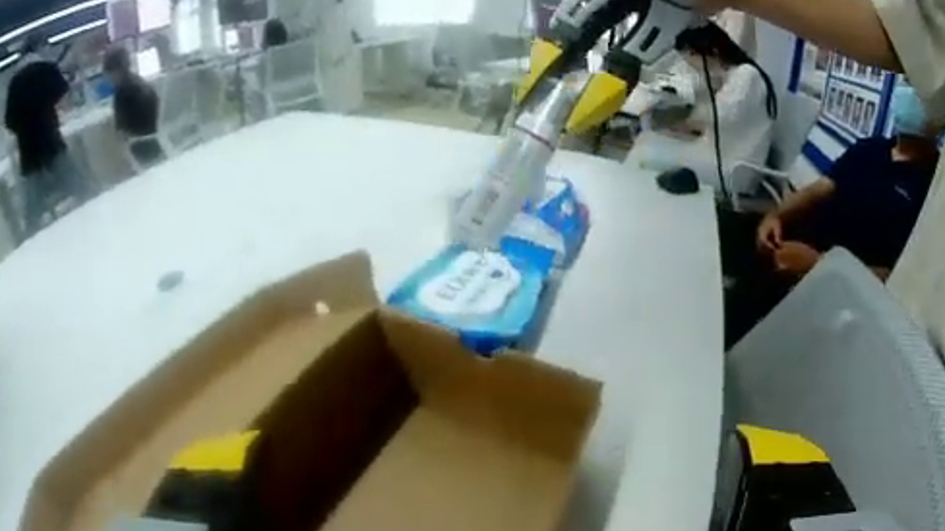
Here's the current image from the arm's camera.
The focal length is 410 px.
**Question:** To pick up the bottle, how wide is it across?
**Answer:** 3.4 cm.

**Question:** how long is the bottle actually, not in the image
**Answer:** 12.0 cm.

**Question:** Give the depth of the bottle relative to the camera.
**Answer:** 24.8 cm.

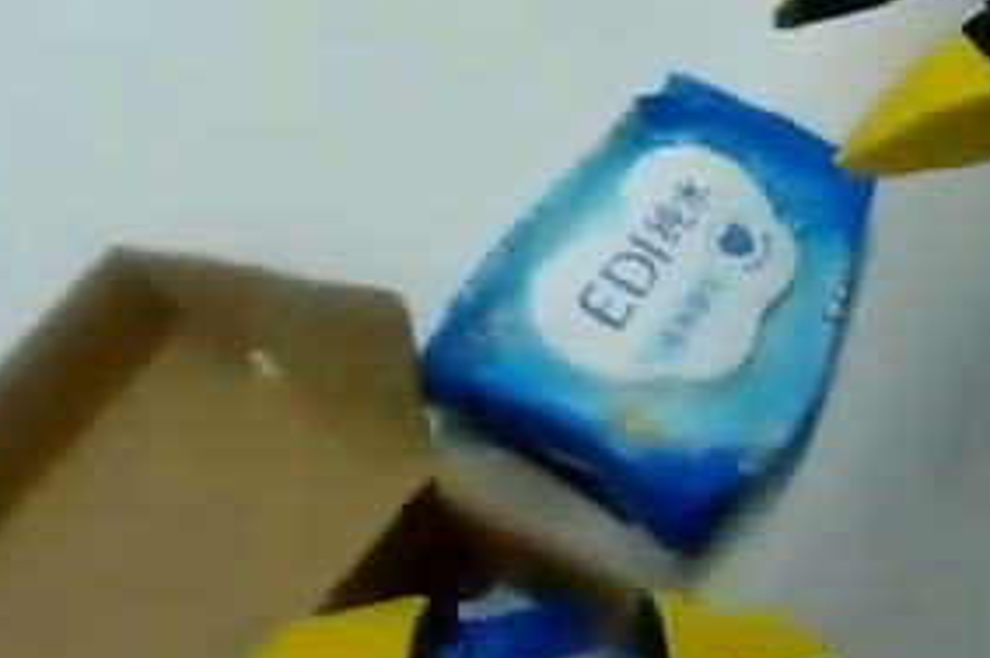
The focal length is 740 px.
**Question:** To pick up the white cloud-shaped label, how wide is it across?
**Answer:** 7.2 cm.

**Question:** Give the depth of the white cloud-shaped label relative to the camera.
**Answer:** 24.4 cm.

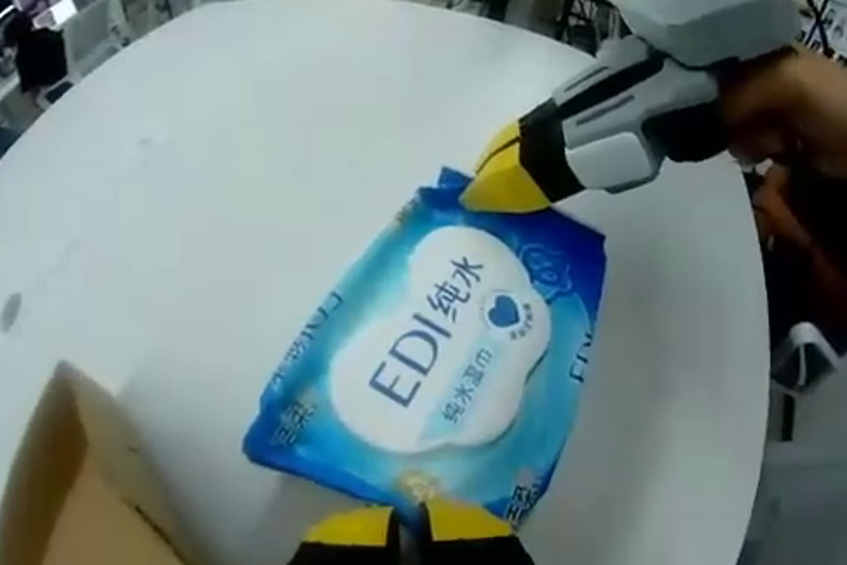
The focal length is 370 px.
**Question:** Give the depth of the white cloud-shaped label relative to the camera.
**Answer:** 14.3 cm.

